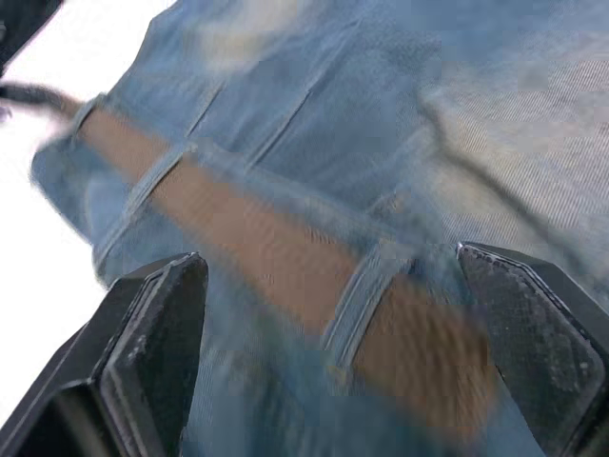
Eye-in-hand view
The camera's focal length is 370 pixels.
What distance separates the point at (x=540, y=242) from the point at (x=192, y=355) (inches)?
They're about 4.1in apart.
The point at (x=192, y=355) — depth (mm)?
Approximately 83mm.
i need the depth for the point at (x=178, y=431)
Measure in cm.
Looks like 7.3cm.
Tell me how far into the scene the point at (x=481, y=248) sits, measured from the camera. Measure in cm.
Roughly 9.2cm.
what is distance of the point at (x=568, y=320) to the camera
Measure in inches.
It's about 2.5in away.
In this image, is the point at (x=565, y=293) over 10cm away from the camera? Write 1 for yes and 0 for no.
0
